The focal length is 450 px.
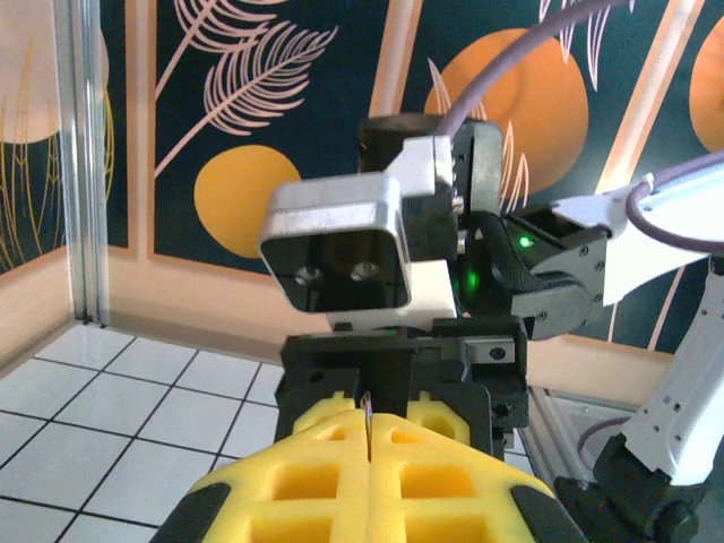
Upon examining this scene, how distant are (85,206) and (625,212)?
2.376 ft

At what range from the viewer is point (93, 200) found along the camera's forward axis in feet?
2.266

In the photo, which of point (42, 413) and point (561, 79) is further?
point (561, 79)

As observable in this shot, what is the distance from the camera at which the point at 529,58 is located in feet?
1.965

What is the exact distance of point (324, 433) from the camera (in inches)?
3.19

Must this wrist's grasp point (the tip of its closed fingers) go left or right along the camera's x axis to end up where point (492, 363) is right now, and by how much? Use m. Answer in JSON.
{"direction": "right", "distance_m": 0.050}

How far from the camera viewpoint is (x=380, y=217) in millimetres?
126

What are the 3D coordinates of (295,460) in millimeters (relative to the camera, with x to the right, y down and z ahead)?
(-10, 30, 72)

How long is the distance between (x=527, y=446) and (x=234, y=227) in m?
0.549

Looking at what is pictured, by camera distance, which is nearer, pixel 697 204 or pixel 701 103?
pixel 697 204

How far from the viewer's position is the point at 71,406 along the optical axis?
543 millimetres

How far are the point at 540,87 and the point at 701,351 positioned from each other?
1.302ft

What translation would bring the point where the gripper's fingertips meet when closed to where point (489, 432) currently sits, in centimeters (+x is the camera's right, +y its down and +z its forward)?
(3.7, 1.3, 3.8)

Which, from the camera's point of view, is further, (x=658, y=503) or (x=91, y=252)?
(x=91, y=252)

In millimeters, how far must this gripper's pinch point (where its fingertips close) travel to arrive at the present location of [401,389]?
76

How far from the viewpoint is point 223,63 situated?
623 mm

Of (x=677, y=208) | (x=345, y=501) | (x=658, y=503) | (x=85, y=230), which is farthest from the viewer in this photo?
(x=85, y=230)

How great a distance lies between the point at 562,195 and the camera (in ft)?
2.184

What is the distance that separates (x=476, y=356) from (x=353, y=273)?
2.48 inches

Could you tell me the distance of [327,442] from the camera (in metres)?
0.077

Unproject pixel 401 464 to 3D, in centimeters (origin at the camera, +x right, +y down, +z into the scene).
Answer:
(0.7, 3.0, 7.0)

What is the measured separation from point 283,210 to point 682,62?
69.6cm

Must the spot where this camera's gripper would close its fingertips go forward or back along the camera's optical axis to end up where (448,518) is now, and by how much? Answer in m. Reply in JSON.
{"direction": "back", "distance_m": 0.035}

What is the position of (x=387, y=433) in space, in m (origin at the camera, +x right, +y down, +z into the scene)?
(0.005, 0.029, 0.081)

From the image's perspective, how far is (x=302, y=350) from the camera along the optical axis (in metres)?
0.171

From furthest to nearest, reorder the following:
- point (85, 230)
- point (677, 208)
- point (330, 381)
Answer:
point (85, 230)
point (677, 208)
point (330, 381)

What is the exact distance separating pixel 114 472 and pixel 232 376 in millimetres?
208
